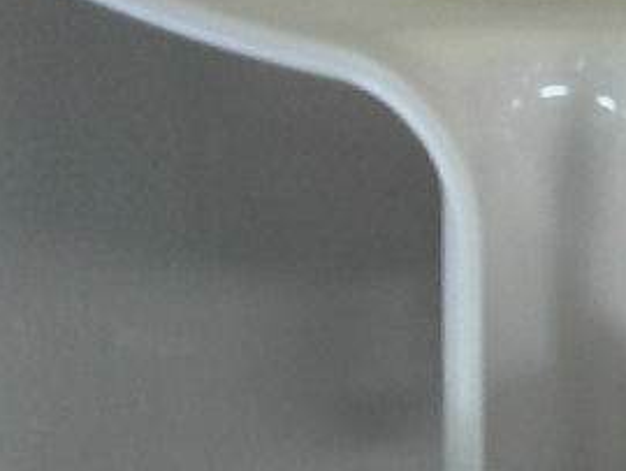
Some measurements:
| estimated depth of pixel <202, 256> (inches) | 11 |
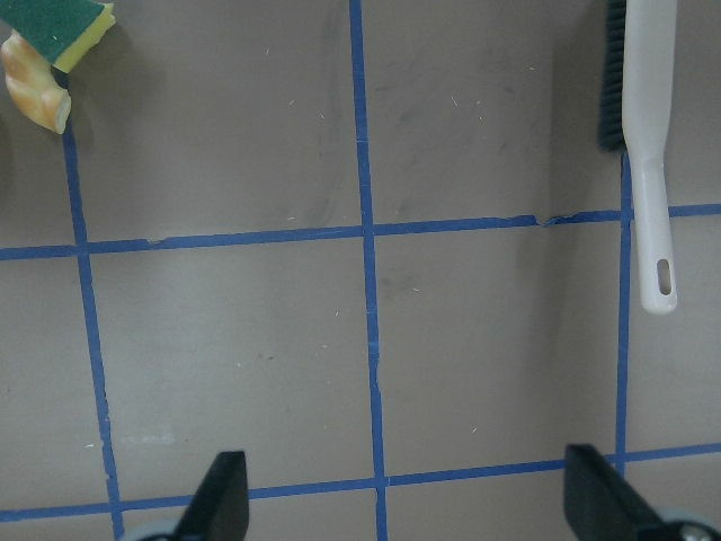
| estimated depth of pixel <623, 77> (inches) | 16 |
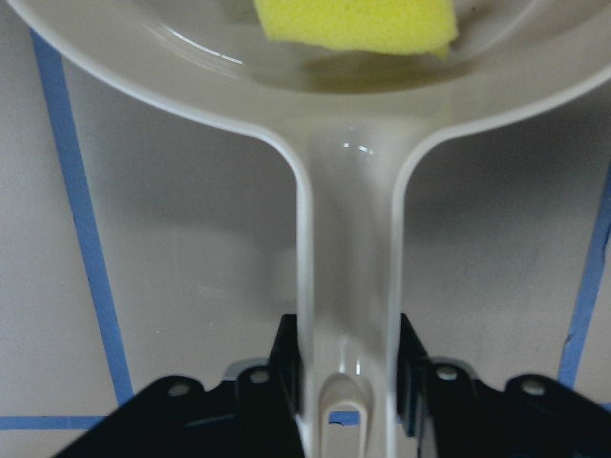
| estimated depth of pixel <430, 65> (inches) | 7 |
